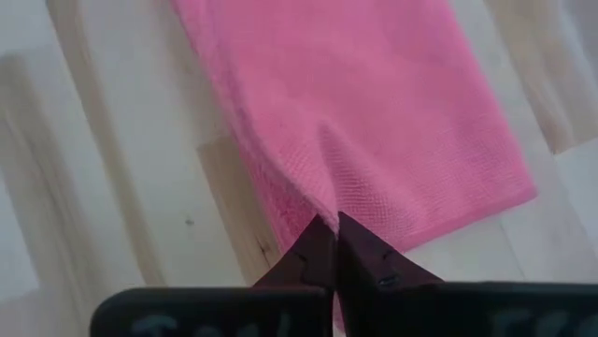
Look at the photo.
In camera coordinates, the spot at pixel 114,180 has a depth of 5.7 inches.
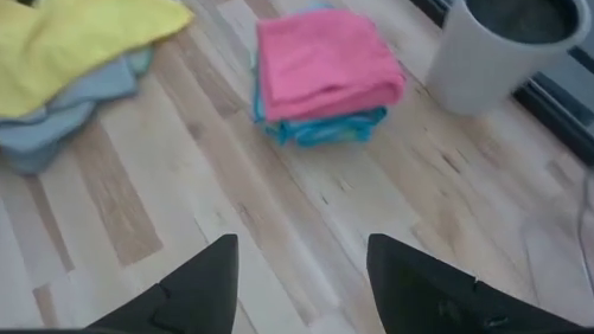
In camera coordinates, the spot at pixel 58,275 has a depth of 14.7 inches.
